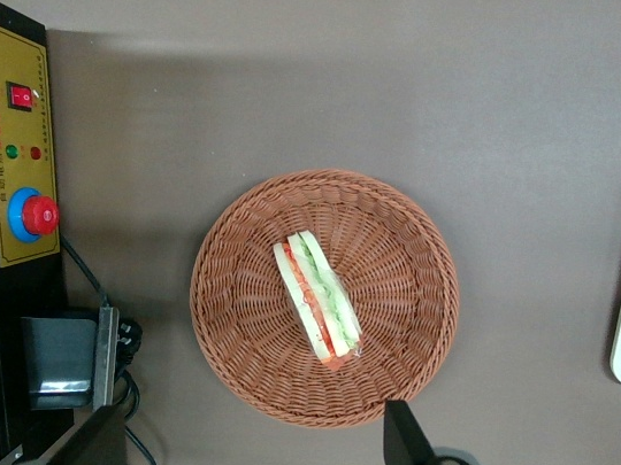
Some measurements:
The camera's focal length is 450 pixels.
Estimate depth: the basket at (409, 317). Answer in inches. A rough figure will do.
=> 21
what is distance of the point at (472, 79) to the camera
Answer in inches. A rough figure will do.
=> 20
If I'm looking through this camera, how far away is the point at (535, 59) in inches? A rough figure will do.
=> 19
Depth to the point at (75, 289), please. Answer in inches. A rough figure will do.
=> 22
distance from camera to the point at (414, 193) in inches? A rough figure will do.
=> 20
